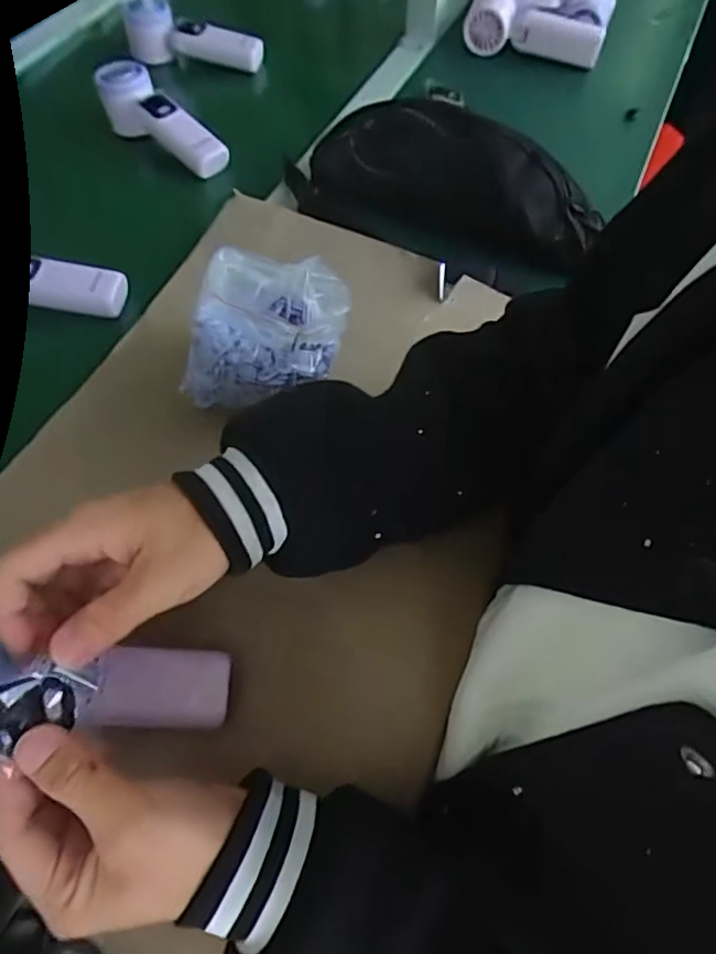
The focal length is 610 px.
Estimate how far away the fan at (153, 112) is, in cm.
63.8
